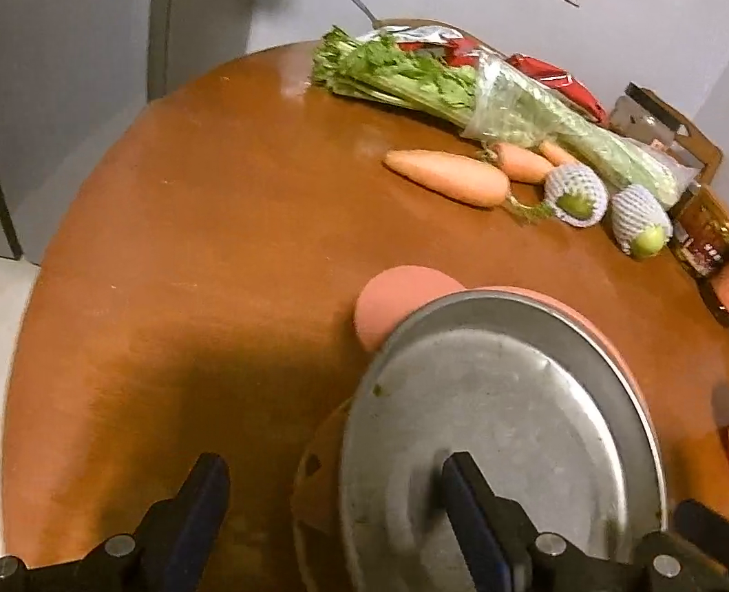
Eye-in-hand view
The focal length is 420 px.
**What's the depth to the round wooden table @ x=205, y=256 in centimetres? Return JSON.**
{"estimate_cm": 19.6}

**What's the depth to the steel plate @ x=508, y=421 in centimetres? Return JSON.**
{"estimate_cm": 14.0}

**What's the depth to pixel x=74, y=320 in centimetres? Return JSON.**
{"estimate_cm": 15.2}

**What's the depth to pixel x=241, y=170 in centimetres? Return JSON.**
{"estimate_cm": 25.0}

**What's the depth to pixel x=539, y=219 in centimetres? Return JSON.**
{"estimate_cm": 32.8}

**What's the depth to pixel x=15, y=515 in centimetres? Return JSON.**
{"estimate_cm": 9.4}

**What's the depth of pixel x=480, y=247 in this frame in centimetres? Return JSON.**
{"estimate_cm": 27.0}

